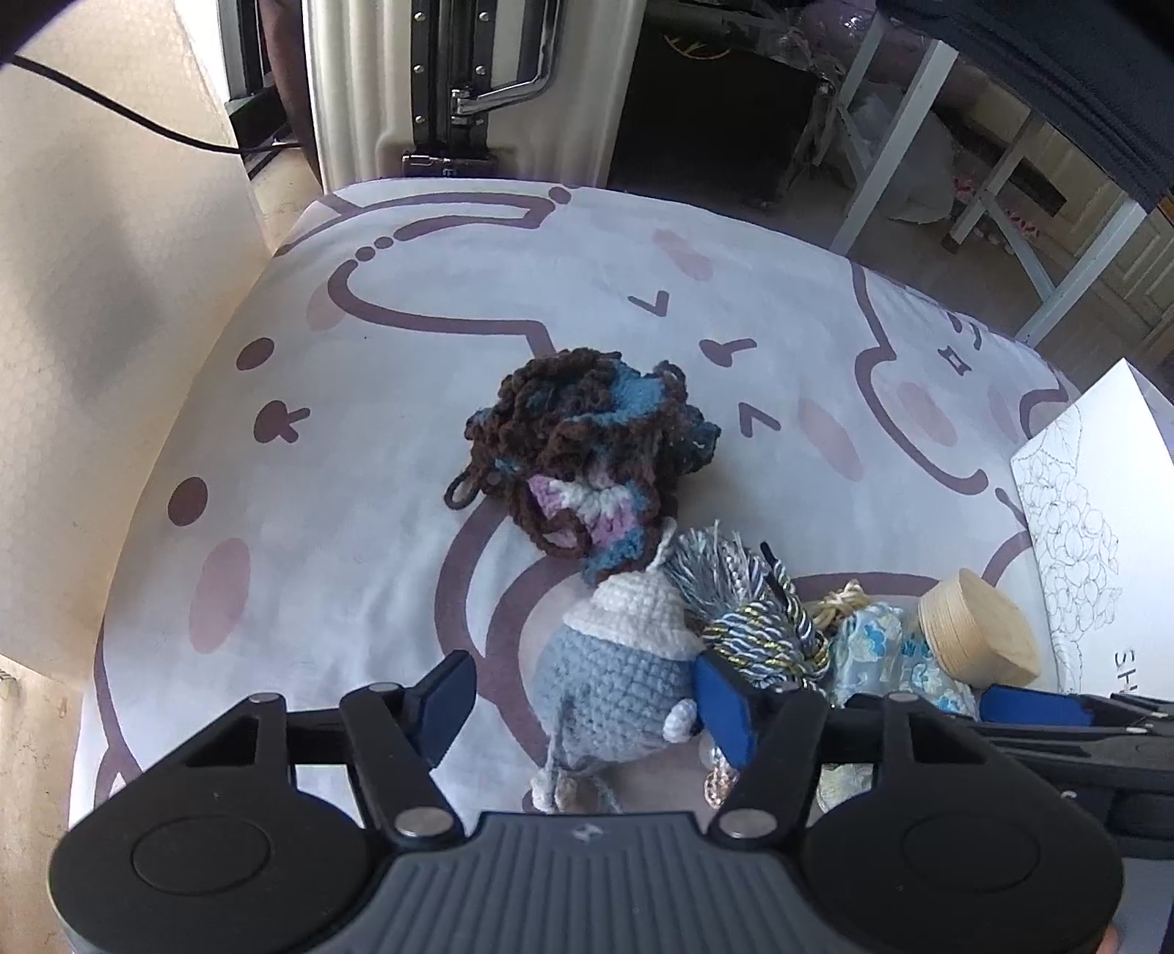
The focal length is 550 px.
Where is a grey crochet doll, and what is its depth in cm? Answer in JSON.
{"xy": [613, 677], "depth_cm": 13.9}
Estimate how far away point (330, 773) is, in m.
0.16
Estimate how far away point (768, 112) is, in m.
0.51
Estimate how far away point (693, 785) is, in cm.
17.6
